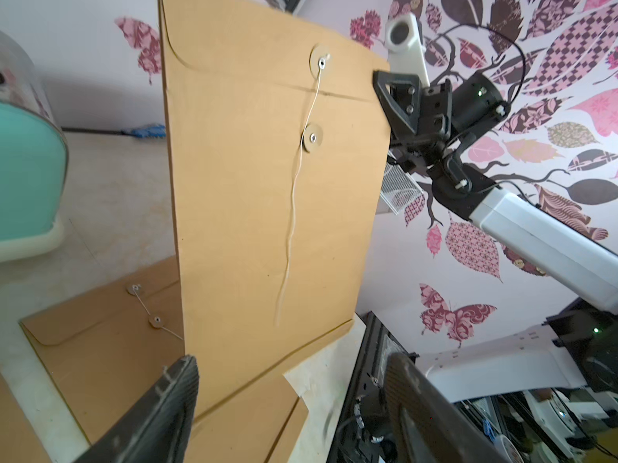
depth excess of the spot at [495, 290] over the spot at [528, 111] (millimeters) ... 104
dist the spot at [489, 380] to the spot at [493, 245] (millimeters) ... 374
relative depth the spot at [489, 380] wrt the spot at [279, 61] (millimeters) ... 193
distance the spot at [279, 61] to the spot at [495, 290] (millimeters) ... 724
